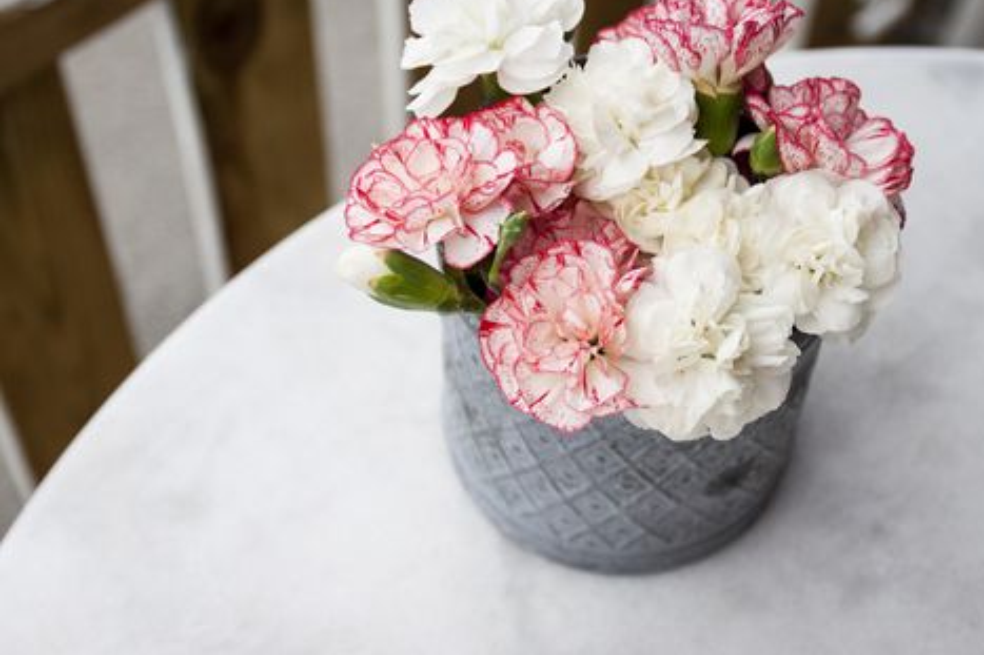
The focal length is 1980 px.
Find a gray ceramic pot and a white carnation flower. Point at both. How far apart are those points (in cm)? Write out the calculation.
Gray ceramic pot: at (607, 472), depth ≈ 68.2 cm
White carnation flower: at (704, 348), depth ≈ 60.3 cm
Offset across the image ≈ 5.3 cm
Depth offset = 68.2 − 60.3 = 7.9 cm
Straight-line distance = √(offset across the image² + depth offset²) = √(5.3² + 7.9²) = 9.5 cm
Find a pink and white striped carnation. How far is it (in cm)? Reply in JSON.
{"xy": [711, 30], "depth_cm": 62.9}
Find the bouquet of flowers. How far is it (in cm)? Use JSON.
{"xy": [631, 201], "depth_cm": 63.0}
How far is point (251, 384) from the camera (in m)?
0.80
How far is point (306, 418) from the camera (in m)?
0.79
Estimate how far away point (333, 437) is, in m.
0.78
